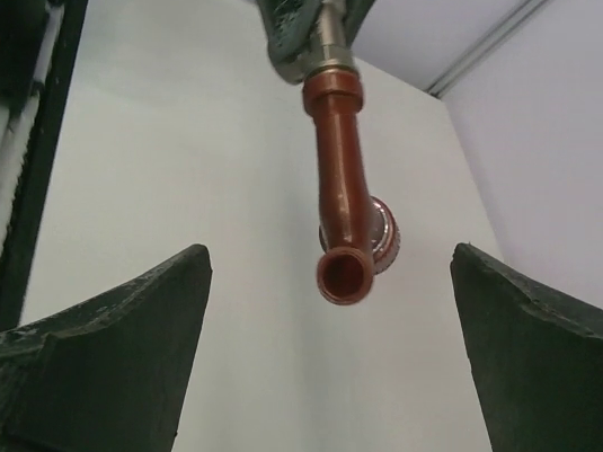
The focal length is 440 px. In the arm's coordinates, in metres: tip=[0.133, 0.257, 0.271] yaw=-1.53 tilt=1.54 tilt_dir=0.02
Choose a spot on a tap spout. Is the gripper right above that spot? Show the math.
Tap spout: pixel (344, 272)
Spot straight below the gripper: (316, 263)
Error right in the image ≈ 0.011 m
Error up in the image ≈ -0.001 m
Image right, in the arm's axes = (cos(yaw), sin(yaw)) = (cos(-1.53), sin(-1.53)) = (0.041, -0.999)
Image up, in the arm's axes = (-sin(yaw), cos(yaw)) = (0.999, 0.041)
Move = error right × image right + error up × image up = 0.011 × (0.041, -0.999) + (-0.001) × (0.999, 0.041) = (-0.001, -0.011) m
Target = tip + move = (0.133, 0.257) + (-0.001, -0.011) = (0.132, 0.246) m
Distance to move = √((-0.001)² + (-0.011)²) = 0.011 m
Lined up (within 0.02 m)? 0.011 < 0.02, so yes
